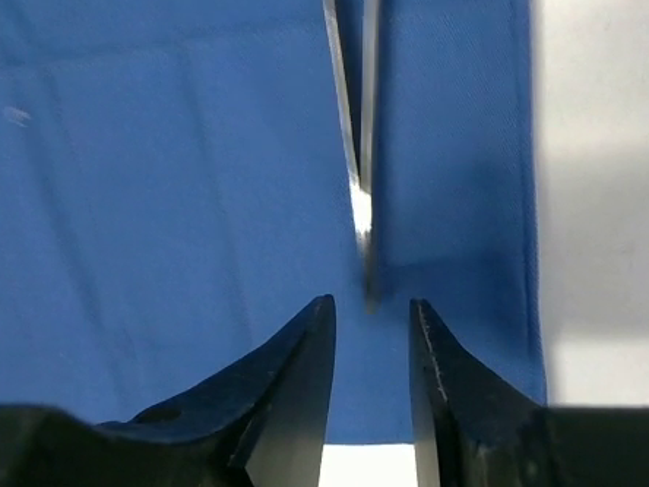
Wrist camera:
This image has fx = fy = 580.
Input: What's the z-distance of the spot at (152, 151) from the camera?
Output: It's 0.17m away.
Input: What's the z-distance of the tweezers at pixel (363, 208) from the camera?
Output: It's 0.16m away.
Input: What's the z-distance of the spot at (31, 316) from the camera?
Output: It's 0.20m away.
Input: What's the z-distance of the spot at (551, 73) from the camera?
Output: It's 0.14m away.
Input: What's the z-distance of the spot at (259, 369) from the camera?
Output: It's 0.10m away.
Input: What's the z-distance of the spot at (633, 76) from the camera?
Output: It's 0.13m away.
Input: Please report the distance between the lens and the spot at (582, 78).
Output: That's 0.14m.
